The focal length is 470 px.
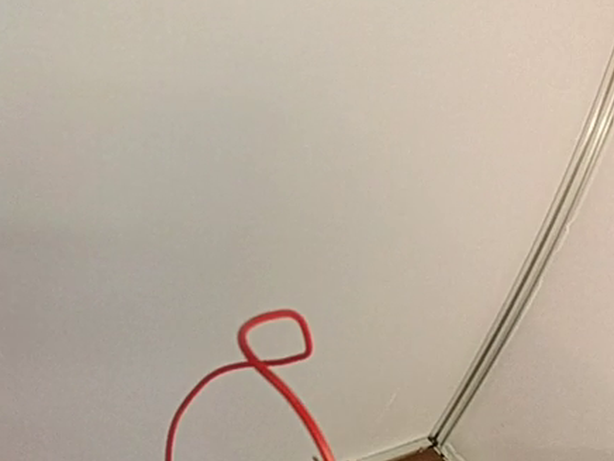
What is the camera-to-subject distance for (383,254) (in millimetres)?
578

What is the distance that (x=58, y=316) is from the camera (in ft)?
1.312

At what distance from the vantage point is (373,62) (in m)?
0.445

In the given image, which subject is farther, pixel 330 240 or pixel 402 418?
pixel 402 418

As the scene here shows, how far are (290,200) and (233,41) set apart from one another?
171mm

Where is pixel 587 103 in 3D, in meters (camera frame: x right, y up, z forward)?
(0.460, 0.212, 0.669)

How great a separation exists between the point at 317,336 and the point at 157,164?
0.307 metres

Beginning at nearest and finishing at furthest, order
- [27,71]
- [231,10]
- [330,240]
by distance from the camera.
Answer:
[27,71] < [231,10] < [330,240]

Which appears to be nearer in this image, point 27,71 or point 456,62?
point 27,71

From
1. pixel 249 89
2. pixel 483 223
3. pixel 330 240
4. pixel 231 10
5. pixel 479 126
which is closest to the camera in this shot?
pixel 231 10

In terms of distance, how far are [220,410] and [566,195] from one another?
0.640 metres

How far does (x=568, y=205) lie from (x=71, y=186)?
731 mm

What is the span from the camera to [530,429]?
2.474 ft

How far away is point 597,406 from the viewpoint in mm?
651

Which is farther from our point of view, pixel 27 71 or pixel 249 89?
pixel 249 89

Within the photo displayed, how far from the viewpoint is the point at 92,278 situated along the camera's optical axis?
403 mm

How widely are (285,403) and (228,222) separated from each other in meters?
0.300

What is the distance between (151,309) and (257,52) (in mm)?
262

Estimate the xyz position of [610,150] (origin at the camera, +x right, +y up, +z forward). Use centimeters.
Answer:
(50.0, 13.6, 66.8)

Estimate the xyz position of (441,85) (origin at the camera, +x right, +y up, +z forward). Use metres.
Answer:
(0.149, 0.163, 0.500)

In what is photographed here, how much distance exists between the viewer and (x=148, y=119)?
14.45 inches

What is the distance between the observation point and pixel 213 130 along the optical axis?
400 millimetres

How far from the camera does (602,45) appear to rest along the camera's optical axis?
625mm
